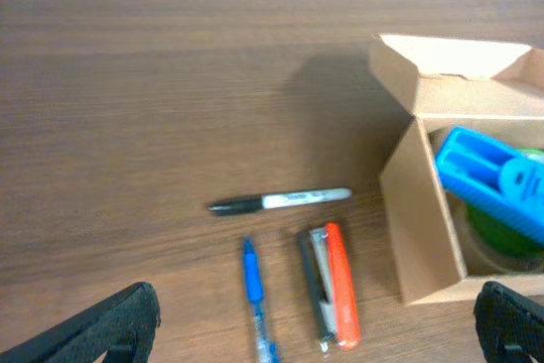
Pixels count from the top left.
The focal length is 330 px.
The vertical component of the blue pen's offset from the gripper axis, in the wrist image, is 158 mm down.
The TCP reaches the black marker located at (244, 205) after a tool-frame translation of 71 mm left, 82 mm down and 195 mm forward.
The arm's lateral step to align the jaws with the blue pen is 42 mm left.
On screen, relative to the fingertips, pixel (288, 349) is lower.
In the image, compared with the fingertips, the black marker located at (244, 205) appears higher.
